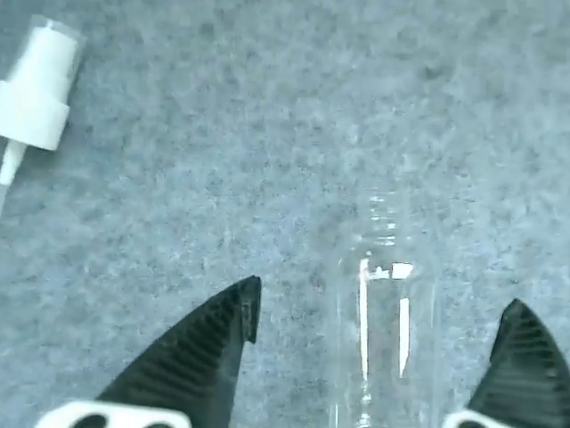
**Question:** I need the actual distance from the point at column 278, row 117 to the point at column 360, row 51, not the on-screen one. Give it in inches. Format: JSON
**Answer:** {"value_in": 1.6}

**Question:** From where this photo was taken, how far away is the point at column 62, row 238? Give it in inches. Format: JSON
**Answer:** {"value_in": 6.3}

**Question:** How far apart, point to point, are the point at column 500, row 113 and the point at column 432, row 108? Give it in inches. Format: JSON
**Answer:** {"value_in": 1.1}

